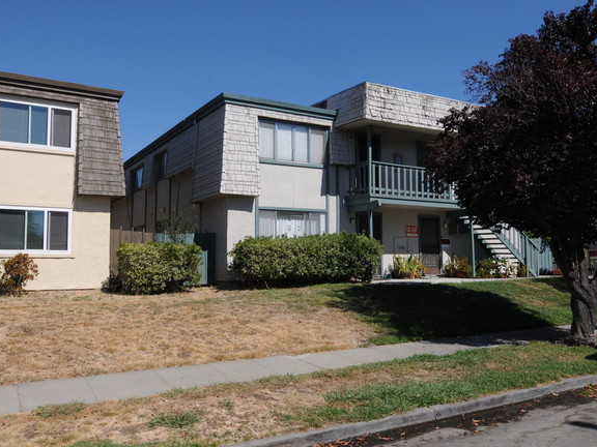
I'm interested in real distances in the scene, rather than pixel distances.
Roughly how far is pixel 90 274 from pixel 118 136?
13.2ft

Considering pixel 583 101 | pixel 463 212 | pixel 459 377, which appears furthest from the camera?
pixel 463 212

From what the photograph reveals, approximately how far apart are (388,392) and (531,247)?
17.0m

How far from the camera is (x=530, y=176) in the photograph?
9349 mm

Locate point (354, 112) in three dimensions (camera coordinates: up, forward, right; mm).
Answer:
(3737, 18268, 1896)

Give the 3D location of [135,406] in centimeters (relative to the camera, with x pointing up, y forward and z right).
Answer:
(-214, 644, -191)

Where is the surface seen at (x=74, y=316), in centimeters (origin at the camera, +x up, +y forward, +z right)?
(-182, 1086, -441)

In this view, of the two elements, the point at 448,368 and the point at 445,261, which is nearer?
the point at 448,368

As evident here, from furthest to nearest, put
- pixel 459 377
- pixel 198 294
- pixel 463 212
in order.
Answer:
pixel 463 212, pixel 198 294, pixel 459 377

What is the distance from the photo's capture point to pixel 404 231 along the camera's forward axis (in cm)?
2076

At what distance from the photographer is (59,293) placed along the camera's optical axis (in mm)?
14422

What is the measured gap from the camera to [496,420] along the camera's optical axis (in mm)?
6265

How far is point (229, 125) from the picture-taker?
17032 millimetres

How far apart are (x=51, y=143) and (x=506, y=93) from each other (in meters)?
11.8

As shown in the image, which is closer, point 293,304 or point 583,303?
point 583,303

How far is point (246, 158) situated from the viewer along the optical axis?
56.5ft

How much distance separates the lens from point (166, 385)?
7492 mm

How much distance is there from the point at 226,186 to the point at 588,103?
10.4 meters

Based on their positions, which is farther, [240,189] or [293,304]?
[240,189]

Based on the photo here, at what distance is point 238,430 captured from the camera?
557 centimetres

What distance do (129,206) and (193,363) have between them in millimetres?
20652

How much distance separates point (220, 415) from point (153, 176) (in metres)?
19.2

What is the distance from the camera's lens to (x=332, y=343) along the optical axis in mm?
10330
